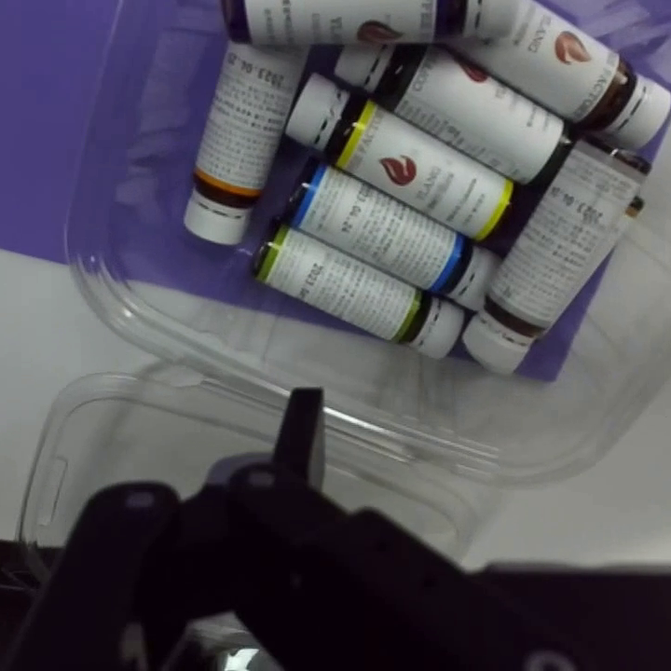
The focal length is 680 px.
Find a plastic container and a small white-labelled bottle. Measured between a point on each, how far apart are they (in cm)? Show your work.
Plastic container: at (510, 430), depth ≈ 29.1 cm
Small white-labelled bottle: at (310, 271), depth ≈ 23.2 cm
Gap across the image ≈ 10.0 cm
Depth gap = 29.1 - 23.2 = 5.9 cm
Total distance = √(gap across the image² + depth gap²) = √(10.0² + 5.9²) = 11.6 cm
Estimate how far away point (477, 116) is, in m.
0.21
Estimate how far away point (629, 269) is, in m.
0.26
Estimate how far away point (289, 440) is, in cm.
13.1
